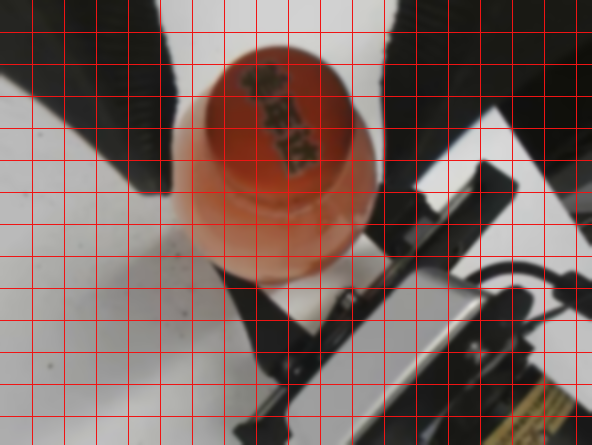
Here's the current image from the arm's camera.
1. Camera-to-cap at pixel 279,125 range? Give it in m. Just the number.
0.118
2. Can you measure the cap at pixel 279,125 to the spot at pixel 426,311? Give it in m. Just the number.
0.089
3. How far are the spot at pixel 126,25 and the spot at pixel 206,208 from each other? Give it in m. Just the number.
0.066
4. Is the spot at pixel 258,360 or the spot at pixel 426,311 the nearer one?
spot at pixel 426,311
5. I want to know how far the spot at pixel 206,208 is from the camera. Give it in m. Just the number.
0.154
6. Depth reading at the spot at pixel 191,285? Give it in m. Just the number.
0.357
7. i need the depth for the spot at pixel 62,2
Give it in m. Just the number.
0.066
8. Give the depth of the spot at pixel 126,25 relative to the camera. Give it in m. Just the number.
0.093
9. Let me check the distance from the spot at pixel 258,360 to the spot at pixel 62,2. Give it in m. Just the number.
0.215
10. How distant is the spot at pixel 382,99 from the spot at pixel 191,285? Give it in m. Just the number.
0.256
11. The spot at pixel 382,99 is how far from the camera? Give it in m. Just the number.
0.121
